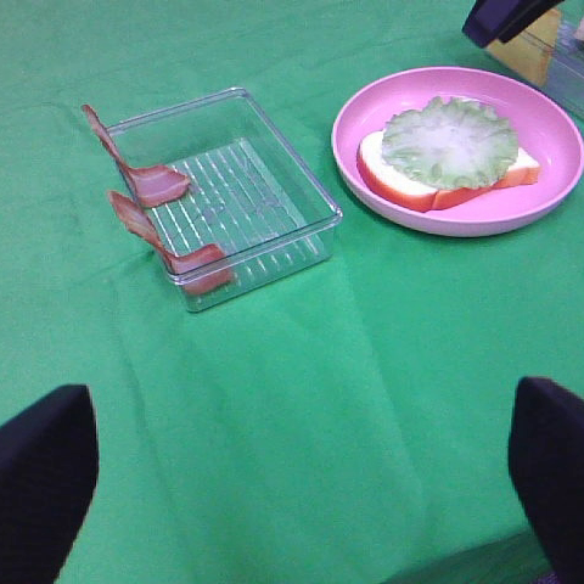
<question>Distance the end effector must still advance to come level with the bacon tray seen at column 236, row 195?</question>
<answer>Roughly 40.8 centimeters.</answer>
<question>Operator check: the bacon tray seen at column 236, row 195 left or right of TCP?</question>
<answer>For the bacon tray seen at column 236, row 195, it's left.</answer>
